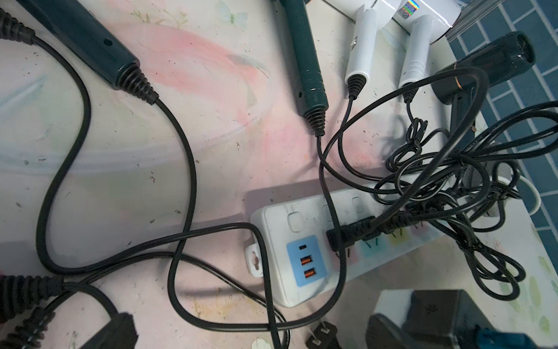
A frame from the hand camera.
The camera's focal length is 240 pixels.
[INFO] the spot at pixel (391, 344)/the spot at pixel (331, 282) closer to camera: The spot at pixel (391, 344)
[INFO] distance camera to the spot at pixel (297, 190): 27 centimeters
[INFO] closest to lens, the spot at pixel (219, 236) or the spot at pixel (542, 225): The spot at pixel (219, 236)
